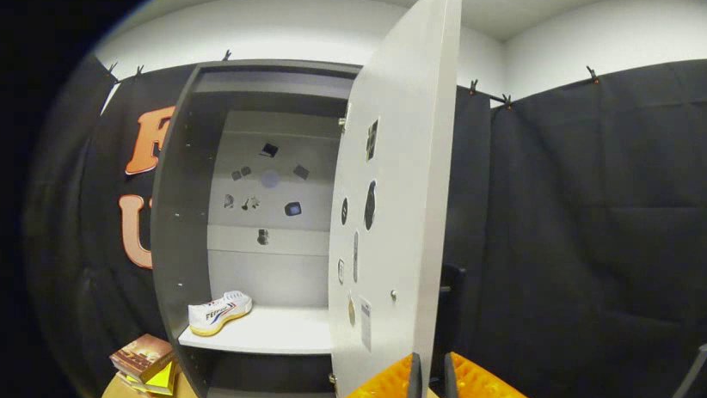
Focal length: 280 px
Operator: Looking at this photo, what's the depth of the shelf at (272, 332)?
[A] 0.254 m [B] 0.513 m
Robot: [B]
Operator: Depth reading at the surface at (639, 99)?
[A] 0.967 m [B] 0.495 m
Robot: [B]
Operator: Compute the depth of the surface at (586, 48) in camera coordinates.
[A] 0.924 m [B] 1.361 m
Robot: [A]
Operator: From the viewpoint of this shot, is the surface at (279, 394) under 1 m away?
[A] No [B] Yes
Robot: [B]
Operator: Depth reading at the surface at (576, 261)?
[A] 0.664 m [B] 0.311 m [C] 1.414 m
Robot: [A]
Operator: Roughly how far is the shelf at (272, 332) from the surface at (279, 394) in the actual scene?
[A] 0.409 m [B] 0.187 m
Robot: [B]
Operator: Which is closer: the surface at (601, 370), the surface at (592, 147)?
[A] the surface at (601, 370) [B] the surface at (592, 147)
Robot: [A]
